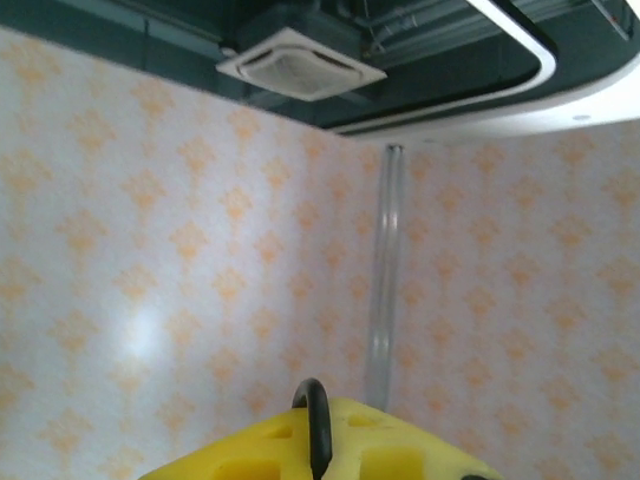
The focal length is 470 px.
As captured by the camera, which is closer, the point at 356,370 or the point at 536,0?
the point at 356,370

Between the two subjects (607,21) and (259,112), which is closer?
(259,112)

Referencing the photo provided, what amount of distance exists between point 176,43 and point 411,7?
5.418 ft

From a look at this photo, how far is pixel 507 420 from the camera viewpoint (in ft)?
2.437

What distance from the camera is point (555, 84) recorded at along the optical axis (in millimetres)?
2761

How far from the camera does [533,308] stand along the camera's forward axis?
72.7cm

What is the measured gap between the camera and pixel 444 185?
33.75 inches

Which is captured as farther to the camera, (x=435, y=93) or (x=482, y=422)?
(x=435, y=93)

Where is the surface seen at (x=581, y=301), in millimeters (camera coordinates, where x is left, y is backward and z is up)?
(-385, -674, -90)

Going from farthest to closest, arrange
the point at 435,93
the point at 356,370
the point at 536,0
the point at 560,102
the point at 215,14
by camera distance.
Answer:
the point at 435,93 > the point at 215,14 > the point at 560,102 > the point at 536,0 > the point at 356,370

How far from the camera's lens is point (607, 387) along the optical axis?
64.1 cm

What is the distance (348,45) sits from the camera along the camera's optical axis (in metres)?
3.160

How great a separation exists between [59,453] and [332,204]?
1.823 feet

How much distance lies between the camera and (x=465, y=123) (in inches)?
137.29

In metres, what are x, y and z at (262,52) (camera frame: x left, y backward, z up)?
(0.385, -3.156, 1.262)

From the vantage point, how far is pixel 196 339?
26.75 inches

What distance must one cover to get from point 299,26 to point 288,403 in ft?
8.627

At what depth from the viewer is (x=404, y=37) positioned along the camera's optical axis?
3.135 meters

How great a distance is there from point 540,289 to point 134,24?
3.255m

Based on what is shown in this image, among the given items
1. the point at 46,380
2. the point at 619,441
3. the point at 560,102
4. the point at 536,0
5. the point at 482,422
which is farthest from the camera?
the point at 560,102

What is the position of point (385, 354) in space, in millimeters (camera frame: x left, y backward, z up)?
(-130, -912, -227)

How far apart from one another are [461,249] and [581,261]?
0.656ft

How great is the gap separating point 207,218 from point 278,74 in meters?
3.002
